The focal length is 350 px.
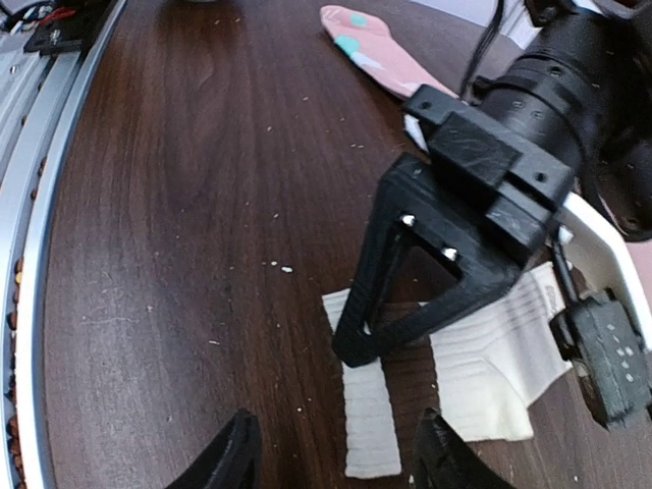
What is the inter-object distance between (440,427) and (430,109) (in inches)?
3.79

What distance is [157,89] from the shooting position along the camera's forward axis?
0.21m

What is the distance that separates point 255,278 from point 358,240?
0.204ft

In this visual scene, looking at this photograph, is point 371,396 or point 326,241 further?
point 326,241

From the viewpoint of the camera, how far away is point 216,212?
17.6 centimetres

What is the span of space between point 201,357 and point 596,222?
16.5 cm

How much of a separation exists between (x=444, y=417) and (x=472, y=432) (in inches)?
0.79

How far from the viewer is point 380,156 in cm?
23.5

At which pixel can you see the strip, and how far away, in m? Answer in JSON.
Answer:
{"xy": [369, 418], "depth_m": 0.144}

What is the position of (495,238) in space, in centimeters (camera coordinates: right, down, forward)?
(5.6, -0.1, 10.8)

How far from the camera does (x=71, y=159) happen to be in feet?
0.54

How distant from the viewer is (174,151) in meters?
0.19

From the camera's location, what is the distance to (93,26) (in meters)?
0.22

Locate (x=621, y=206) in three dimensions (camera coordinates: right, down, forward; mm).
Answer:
(159, -20, 141)

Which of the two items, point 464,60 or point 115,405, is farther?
point 464,60

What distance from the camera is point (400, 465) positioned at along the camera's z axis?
13.5 centimetres

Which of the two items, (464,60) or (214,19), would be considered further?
(464,60)

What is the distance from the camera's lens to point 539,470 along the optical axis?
0.487 ft
